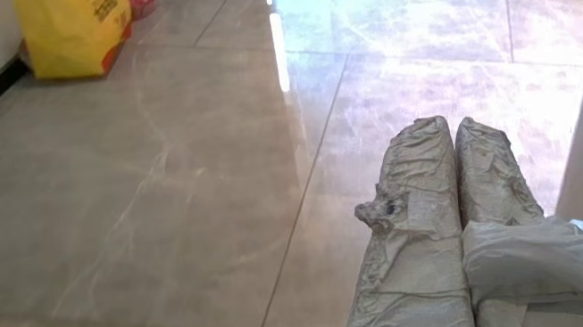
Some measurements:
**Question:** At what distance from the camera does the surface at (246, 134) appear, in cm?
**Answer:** 127.6 cm

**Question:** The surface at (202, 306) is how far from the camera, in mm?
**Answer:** 945 mm

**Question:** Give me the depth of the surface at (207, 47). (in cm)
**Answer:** 158.4 cm

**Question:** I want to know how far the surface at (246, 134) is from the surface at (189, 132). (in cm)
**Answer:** 12.5 cm

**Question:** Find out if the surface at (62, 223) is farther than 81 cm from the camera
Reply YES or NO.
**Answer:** YES

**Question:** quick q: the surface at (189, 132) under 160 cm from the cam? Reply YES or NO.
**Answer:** YES

